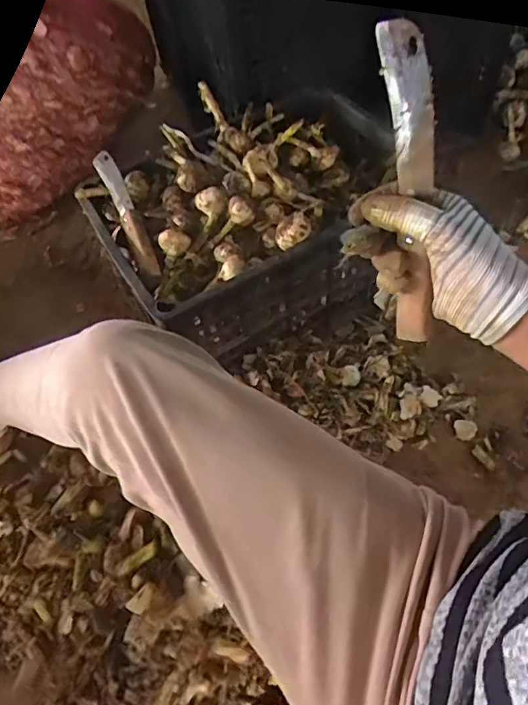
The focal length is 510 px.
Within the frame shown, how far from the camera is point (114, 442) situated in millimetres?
419

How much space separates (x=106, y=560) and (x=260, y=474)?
0.342 meters

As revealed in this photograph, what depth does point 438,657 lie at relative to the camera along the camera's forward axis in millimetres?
305

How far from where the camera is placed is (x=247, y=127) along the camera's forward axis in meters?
0.750

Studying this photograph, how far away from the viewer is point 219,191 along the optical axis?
66.4 centimetres

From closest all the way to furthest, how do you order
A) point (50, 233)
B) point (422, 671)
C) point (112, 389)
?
point (422, 671), point (112, 389), point (50, 233)

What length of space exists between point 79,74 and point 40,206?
0.267 metres

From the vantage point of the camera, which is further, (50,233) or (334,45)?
(50,233)

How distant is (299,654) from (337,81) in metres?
0.691

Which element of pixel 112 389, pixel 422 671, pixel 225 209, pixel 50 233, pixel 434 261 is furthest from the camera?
pixel 50 233

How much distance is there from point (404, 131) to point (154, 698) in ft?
2.024

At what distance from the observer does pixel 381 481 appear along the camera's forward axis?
418 mm

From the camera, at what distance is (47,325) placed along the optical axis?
0.909m

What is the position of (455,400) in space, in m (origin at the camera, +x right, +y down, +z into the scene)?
(0.292, 0.073, 0.774)

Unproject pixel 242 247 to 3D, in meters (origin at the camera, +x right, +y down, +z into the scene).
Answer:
(-0.029, -0.144, 0.691)

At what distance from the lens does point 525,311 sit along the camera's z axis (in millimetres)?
349

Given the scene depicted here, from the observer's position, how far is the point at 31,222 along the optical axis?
3.386 ft

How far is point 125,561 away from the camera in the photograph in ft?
1.958

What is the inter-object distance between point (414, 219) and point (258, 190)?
0.374 metres

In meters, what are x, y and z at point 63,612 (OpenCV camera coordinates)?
(-0.235, 0.305, 0.595)

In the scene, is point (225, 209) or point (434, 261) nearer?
point (434, 261)

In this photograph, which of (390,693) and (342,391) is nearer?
(390,693)

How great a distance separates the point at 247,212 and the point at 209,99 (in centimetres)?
24.2
